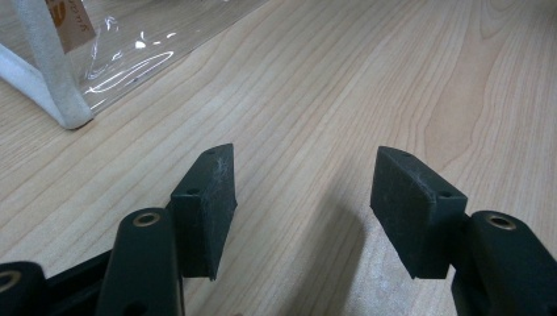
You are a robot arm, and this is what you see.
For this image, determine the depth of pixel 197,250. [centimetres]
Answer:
6.9 centimetres.
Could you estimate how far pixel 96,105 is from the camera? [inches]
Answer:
4.8 inches.
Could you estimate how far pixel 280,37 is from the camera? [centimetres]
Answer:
16.2 centimetres.
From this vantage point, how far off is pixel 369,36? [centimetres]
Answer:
17.4 centimetres.
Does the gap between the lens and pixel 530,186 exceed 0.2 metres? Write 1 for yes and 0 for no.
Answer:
0
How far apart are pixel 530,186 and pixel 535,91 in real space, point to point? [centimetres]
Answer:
7.3 centimetres.
